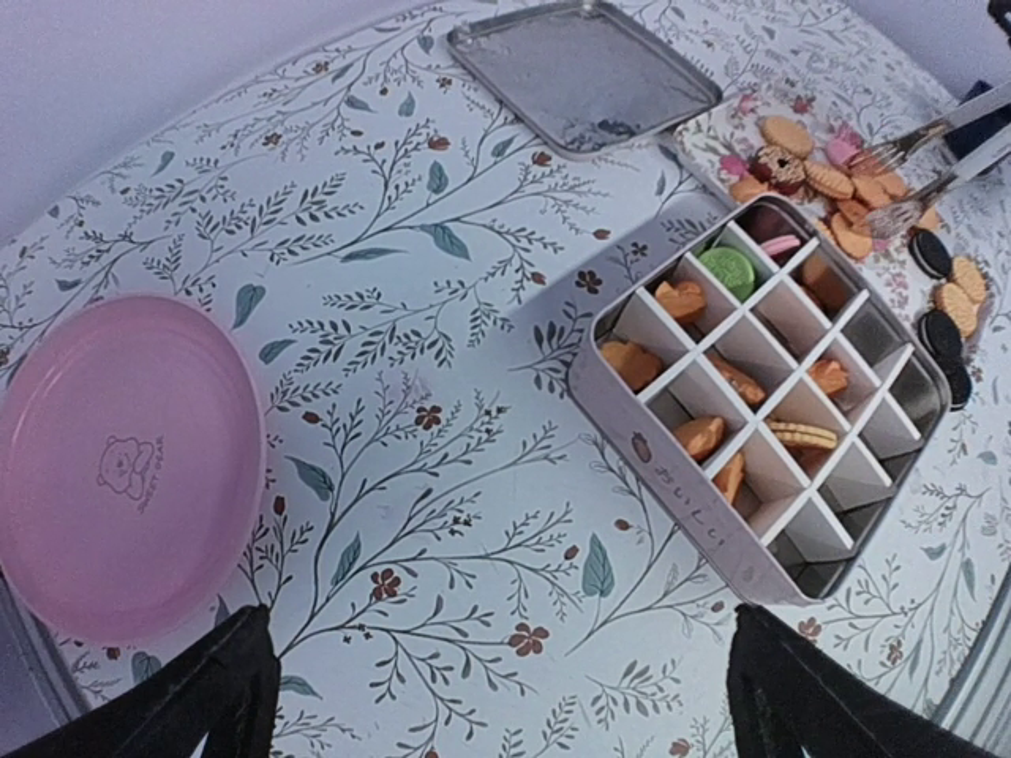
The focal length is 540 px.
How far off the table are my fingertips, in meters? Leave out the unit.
0.168

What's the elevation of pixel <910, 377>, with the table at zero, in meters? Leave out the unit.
0.037

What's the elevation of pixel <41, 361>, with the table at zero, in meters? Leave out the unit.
0.024

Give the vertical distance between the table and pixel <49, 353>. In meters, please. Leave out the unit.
0.024

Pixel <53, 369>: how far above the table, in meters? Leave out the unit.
0.019

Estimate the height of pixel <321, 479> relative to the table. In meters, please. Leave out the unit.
0.000

